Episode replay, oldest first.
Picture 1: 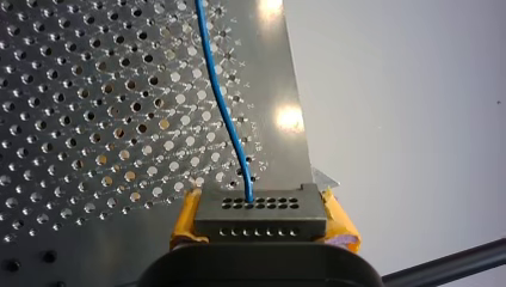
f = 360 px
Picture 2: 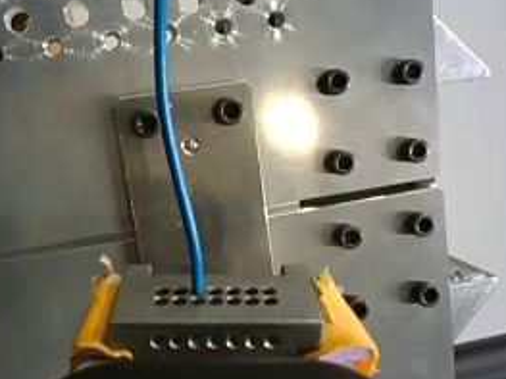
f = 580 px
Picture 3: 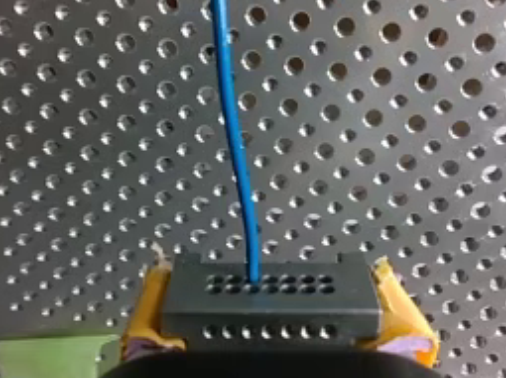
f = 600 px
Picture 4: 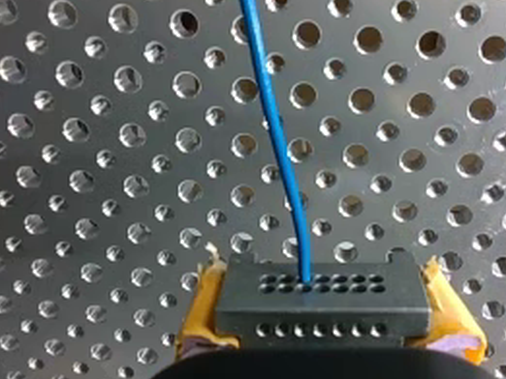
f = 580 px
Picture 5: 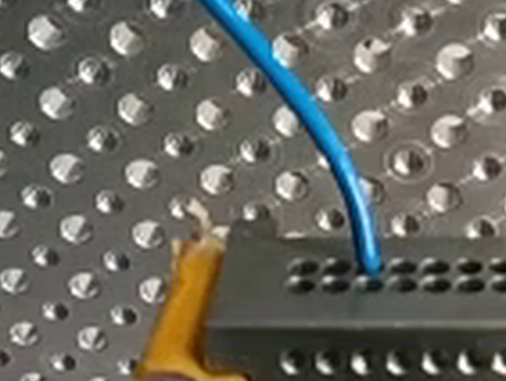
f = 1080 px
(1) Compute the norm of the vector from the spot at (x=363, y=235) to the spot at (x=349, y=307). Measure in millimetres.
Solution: 11 millimeters
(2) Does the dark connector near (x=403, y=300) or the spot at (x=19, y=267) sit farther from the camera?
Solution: the spot at (x=19, y=267)
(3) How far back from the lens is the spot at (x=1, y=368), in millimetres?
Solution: 345 millimeters
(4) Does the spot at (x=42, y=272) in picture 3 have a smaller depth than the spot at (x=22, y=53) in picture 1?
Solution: no
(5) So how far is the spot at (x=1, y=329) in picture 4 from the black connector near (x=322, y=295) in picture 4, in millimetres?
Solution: 198 millimeters
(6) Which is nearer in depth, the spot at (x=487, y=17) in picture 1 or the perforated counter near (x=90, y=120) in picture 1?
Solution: the perforated counter near (x=90, y=120) in picture 1
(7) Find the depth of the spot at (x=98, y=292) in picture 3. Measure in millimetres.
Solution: 354 millimeters
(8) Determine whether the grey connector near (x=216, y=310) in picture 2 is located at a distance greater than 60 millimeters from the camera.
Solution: yes
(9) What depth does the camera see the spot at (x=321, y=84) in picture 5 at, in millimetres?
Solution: 268 millimeters
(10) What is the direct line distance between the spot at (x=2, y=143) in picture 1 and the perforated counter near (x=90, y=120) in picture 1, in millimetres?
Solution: 73 millimeters
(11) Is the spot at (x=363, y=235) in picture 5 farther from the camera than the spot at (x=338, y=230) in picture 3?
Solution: no
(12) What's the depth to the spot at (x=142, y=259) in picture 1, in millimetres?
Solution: 338 millimeters
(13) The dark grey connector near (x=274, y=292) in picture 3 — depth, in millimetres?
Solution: 117 millimeters
